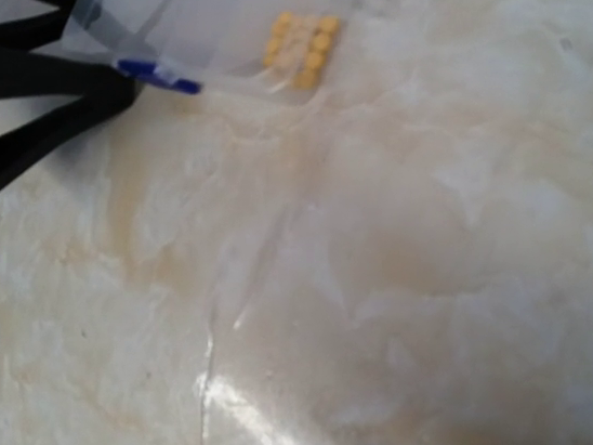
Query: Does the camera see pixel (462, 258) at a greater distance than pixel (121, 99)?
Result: No.
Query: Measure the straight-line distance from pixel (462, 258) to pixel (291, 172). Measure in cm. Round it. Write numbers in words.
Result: Six centimetres.
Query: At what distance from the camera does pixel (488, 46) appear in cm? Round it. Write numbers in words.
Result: Fourteen centimetres.
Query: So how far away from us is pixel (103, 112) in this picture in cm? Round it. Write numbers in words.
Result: Twenty-one centimetres.
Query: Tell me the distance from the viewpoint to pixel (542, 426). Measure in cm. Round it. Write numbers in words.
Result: Eleven centimetres.
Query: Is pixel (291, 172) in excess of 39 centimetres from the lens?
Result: No.
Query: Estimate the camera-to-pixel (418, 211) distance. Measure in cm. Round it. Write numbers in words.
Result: Fourteen centimetres.
